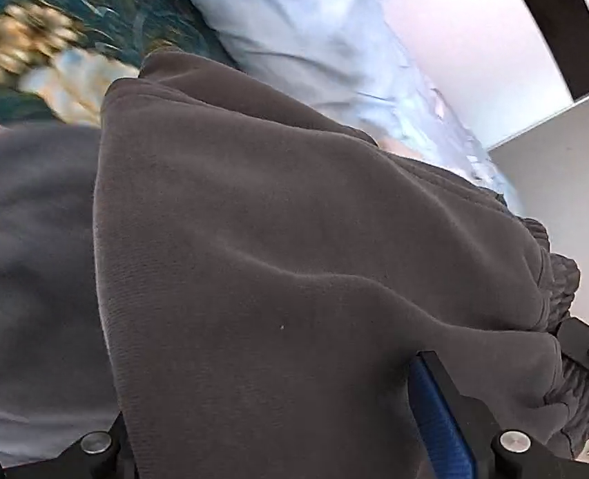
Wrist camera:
Say the depth of point (376,182). Use cm. about 13.5 cm
How much further from the camera does point (210,20) appear to be than the folded grey trousers seen at (278,301)? Use cm. about 39.0 cm
How far do you reckon the folded grey trousers seen at (278,301) is from point (341,364)? Use cm. about 2.3 cm
depth from camera for point (520,42)
Use cm. about 153.5 cm
does point (230,130) exceed 5.2 cm in distance from the camera yes
is point (493,146) more distant from the lens than point (336,467) yes
